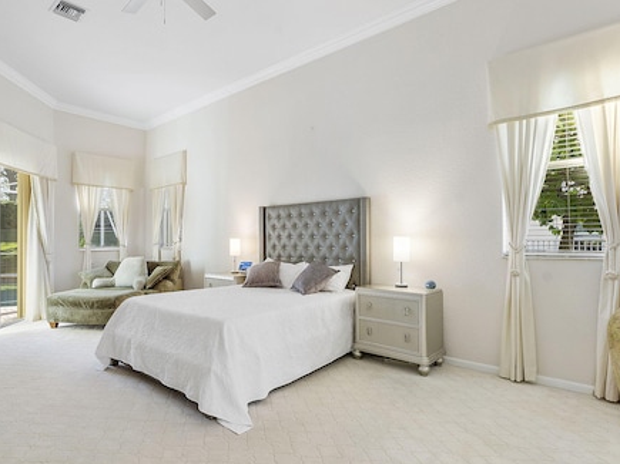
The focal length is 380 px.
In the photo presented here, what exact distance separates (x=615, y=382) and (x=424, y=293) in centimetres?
135

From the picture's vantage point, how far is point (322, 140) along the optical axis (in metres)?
4.59

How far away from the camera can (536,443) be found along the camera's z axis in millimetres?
2364

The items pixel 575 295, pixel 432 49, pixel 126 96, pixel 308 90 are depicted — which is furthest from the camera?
pixel 126 96

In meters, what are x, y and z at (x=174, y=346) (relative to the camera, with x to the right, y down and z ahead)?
(-1.03, 0.87, 2.77)

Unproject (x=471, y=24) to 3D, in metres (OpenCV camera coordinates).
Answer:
(1.40, -1.85, 3.61)

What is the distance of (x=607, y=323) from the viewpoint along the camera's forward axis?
285 centimetres

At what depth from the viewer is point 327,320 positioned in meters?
3.47

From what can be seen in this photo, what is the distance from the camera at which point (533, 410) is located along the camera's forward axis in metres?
2.80

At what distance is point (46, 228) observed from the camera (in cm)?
535

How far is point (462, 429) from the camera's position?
8.19 feet

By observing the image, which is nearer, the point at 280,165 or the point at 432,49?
the point at 432,49

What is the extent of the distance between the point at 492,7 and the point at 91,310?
17.7 ft

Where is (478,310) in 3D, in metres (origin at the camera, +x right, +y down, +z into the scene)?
(1.46, 0.70, 3.58)

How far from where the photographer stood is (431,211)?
384cm

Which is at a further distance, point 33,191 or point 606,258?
point 33,191

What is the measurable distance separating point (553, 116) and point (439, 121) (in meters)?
0.88

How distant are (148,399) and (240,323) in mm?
934

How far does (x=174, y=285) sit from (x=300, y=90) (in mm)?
3348

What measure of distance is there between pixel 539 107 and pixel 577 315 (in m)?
1.63

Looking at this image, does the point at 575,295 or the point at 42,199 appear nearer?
the point at 575,295

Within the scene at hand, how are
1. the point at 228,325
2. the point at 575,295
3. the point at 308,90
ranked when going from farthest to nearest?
1. the point at 308,90
2. the point at 575,295
3. the point at 228,325

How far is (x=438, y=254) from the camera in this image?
380 cm
